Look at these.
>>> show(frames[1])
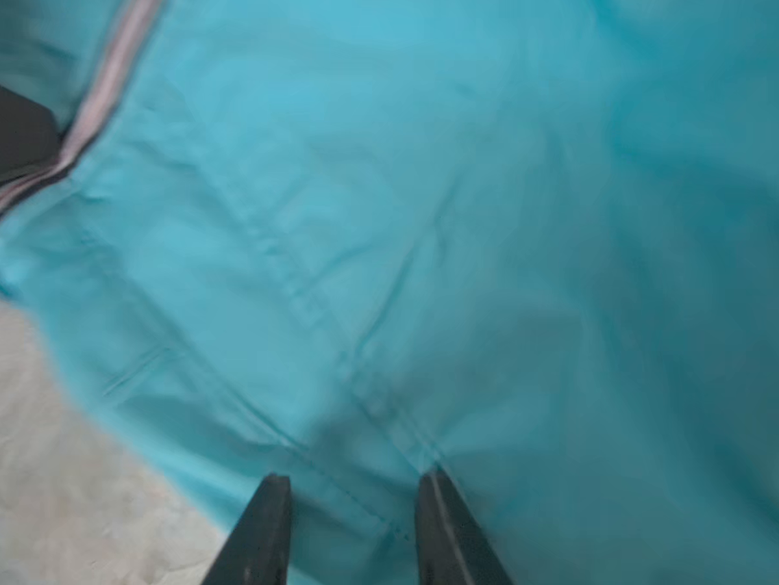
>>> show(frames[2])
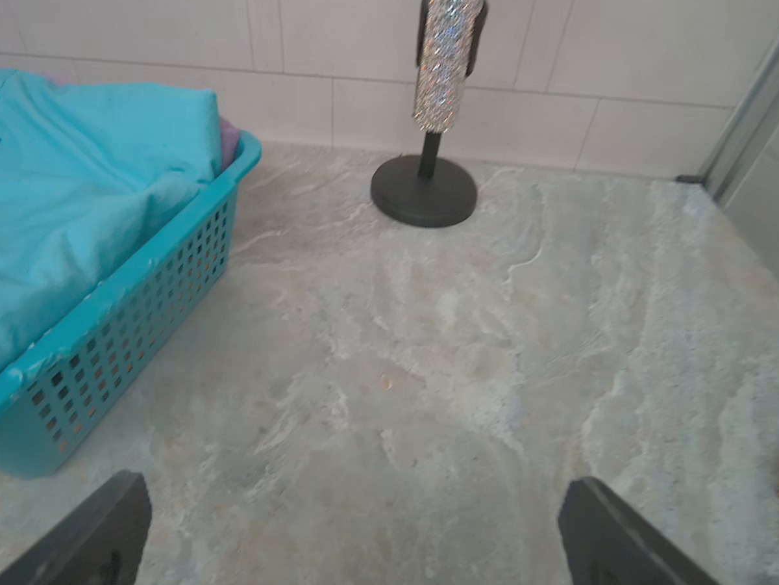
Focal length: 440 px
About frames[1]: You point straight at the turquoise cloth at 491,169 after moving three centimetres to the right and five centimetres up.
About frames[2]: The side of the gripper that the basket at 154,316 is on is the left.
